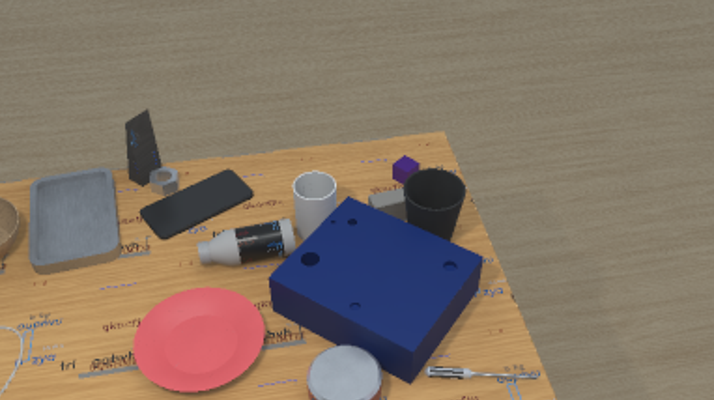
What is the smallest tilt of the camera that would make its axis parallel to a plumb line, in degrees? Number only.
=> 47
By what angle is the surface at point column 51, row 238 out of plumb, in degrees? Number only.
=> 90
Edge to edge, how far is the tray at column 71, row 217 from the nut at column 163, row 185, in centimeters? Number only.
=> 5
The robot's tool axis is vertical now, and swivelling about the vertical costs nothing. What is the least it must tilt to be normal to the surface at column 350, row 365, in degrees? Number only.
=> 0
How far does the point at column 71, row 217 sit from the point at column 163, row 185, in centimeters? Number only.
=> 13
